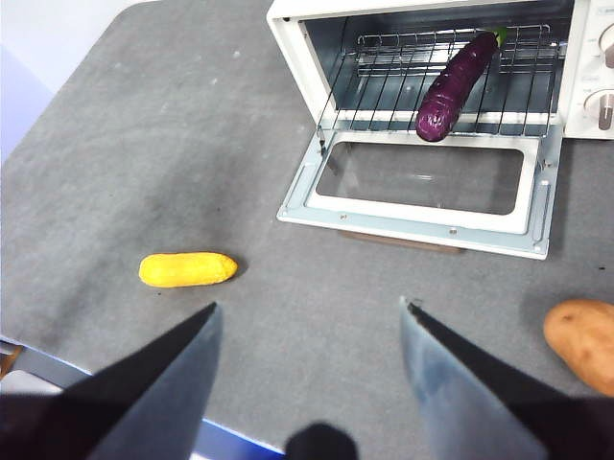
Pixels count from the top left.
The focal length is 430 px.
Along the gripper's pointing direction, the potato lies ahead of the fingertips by nineteen centimetres.
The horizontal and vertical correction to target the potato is twenty-one centimetres right and fourteen centimetres down.
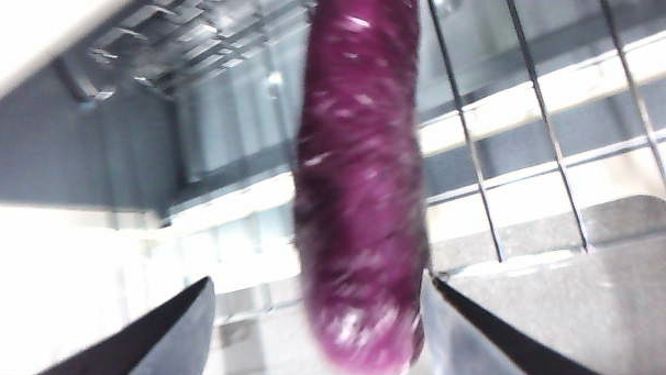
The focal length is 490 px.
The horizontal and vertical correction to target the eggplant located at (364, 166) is one centimetre right and three centimetres up.
